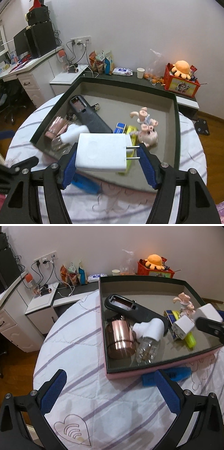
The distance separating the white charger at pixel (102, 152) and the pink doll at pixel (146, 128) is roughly 0.111 meters.
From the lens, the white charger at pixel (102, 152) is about 0.102 meters away.
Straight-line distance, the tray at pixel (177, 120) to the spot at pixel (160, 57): 0.779 meters.
